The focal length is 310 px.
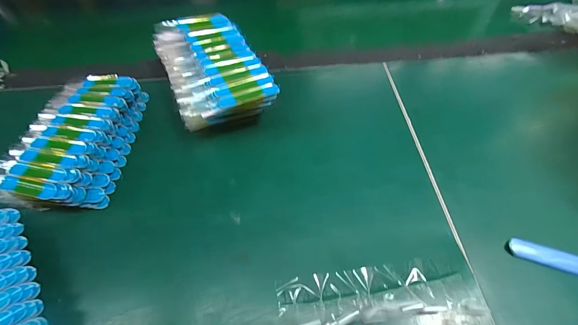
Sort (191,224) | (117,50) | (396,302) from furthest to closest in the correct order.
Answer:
(117,50) → (191,224) → (396,302)

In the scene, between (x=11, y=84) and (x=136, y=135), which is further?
(x=11, y=84)

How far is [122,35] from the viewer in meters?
1.046

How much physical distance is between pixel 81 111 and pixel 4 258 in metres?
0.160

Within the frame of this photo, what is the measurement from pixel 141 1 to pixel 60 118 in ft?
3.178

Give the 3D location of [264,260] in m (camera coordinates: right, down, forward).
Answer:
(-0.021, 0.086, 0.265)

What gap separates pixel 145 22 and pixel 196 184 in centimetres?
103.5

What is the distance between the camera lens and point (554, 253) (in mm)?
255

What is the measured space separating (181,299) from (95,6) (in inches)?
41.10

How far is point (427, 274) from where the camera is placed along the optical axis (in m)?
0.251

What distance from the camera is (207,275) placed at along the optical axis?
0.865 ft

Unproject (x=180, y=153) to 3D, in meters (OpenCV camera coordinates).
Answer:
(-0.120, -0.010, 0.340)

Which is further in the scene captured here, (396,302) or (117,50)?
(117,50)

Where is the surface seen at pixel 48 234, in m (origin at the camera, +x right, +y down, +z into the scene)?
(-0.212, 0.064, 0.272)

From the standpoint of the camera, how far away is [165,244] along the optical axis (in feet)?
0.926

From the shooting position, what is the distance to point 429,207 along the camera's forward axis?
0.944ft

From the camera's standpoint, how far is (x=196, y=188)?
0.321 metres

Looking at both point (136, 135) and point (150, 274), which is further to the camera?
point (136, 135)

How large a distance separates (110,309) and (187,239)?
0.257 ft

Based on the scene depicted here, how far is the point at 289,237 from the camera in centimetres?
27.7

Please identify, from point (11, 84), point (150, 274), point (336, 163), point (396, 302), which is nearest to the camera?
point (396, 302)

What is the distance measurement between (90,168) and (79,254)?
0.262 feet

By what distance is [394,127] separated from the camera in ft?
1.154
